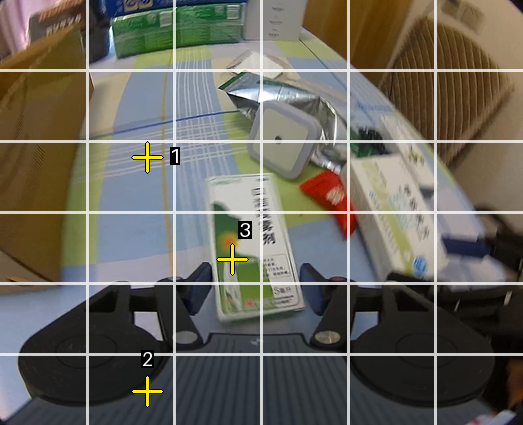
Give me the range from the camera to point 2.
about 3.8 centimetres
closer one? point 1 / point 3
point 3
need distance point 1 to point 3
about 16.0 centimetres
